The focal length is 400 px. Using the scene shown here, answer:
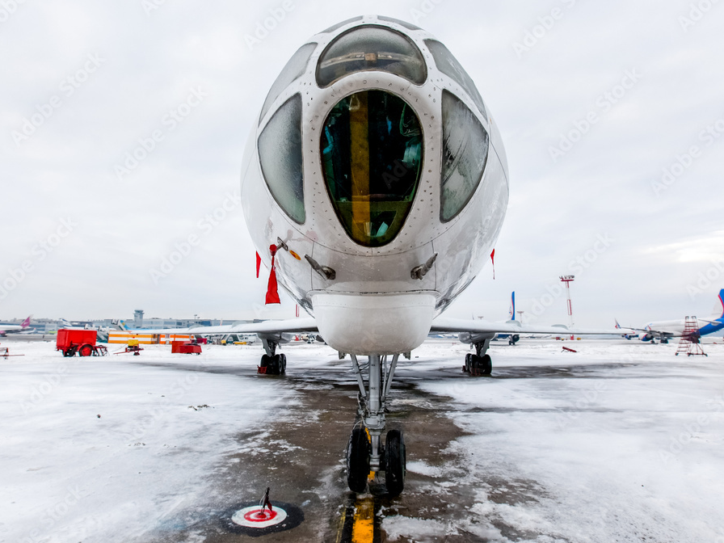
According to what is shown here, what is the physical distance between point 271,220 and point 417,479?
10.3 feet

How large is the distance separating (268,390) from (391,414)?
13.9 ft

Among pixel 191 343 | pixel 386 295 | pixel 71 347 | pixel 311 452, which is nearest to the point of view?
pixel 386 295

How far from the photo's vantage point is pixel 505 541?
2890 millimetres

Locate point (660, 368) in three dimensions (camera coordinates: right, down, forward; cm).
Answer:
(1249, 407, 1632)

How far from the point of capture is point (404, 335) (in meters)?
2.93

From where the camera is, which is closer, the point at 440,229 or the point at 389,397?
the point at 440,229

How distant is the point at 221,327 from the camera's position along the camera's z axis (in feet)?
47.7

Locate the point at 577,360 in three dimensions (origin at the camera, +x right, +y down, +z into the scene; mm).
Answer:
(11433, 4730, 20838)

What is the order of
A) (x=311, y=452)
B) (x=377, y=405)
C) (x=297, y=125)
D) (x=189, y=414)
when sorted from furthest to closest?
(x=189, y=414) → (x=311, y=452) → (x=377, y=405) → (x=297, y=125)

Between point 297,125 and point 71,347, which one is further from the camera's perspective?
point 71,347

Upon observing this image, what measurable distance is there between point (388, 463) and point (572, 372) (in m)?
14.1

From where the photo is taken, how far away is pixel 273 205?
2.74 meters

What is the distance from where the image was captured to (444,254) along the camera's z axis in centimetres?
276

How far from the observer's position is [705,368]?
16.0 m

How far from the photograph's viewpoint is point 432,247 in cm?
261

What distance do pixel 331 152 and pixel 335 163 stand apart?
65 mm

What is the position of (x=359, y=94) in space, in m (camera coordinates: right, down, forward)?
(-0.01, -0.91, 2.06)

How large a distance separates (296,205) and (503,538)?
9.32 feet

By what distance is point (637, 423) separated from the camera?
6623mm

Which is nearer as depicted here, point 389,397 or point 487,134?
point 487,134

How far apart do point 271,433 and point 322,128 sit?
5264 mm

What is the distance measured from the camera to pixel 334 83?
2085 millimetres
